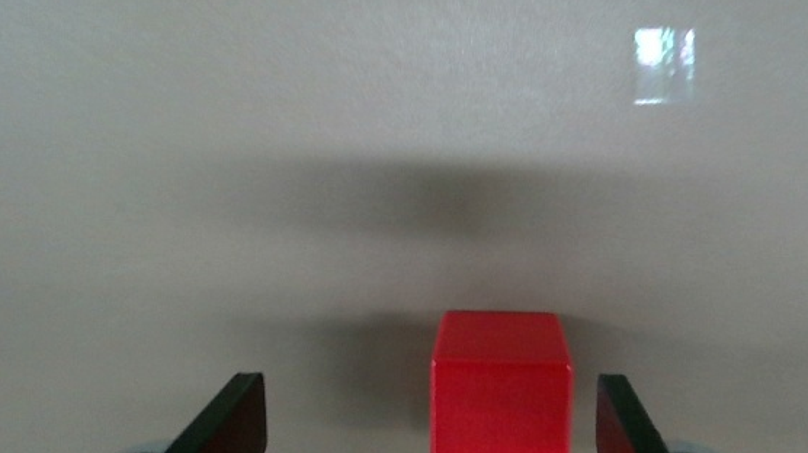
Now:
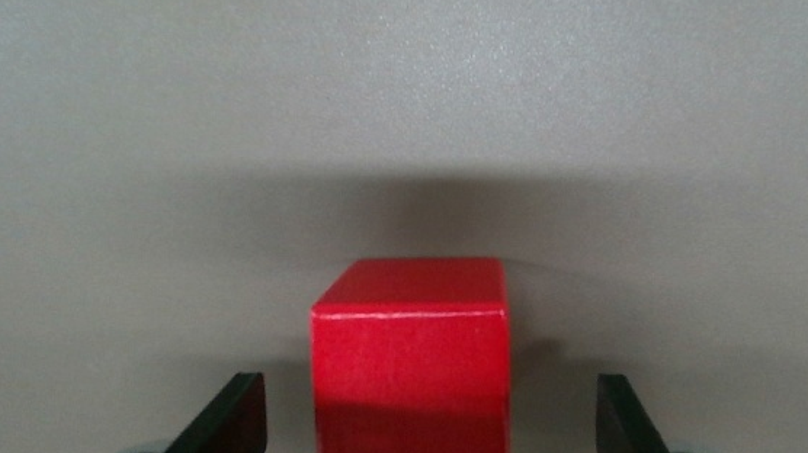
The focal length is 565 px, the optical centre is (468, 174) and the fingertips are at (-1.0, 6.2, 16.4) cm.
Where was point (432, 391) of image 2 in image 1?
[517, 420]
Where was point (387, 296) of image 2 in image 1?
[485, 347]
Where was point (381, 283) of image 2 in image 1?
[475, 337]
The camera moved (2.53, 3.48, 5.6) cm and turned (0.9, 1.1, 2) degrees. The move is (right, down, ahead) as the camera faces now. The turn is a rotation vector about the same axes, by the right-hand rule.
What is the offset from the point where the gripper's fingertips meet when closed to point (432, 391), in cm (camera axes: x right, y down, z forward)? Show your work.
In image 1: (517, 420)
Lens distortion: small
Corrected for the turn = (517, 420) rotated by (-0.9, -1.1, -2) degrees = (515, 429)
Shift in x = 515 - 432 = 83 px
Pixels from centre = 515 - 468 = 47 px
Depth = (focal length * move right - pixels from centre * move ahead) / shift = (565 * 2.53 - 47 * 5.6) / 83 = (1429.45 - 263.2) / 83 = 1166.25 / 83 = 14.1 cm
Right of the camera = (x - centre x) * depth / focal length = (432 - 468) * 14.1 / 565 = -0.9 cm
Down from the camera = (y - centre y) * depth / focal length = (391 - 174) * 14.1 / 565 = 5.4 cm
From the fingertips = (right, down, depth) - fingertips = (-0.9, 5.4, 14.1) - (-1.0, 6.2, 16.4) = (0.1, -0.8, -2.3) cm
Would the fingertips close on that exact spot? yes
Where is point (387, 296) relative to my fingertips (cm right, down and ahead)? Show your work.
In image 1: (485, 347)
Lens distortion: small
Corrected for the turn = (485, 347) rotated by (-0.9, -1.1, -2) degrees = (480, 356)
Shift in x = 480 - 387 = 93 px
Pixels from centre = 480 - 468 = 12 px
Depth = (focal length * move right - pixels from centre * move ahead) / shift = (565 * 2.53 - 12 * 5.6) / 93 = (1429.45 - 67.2) / 93 = 1362.25 / 93 = 14.6 cm
Right of the camera = (x - centre x) * depth / focal length = (387 - 468) * 14.6 / 565 = -2.1 cm
Down from the camera = (y - centre y) * depth / focal length = (296 - 174) * 14.6 / 565 = 3.2 cm
From the fingertips = (right, down, depth) - fingertips = (-2.1, 3.2, 14.6) - (-1.0, 6.2, 16.4) = (-1.1, -3.0, -1.8) cm
Would the fingertips close on that exact spot? no
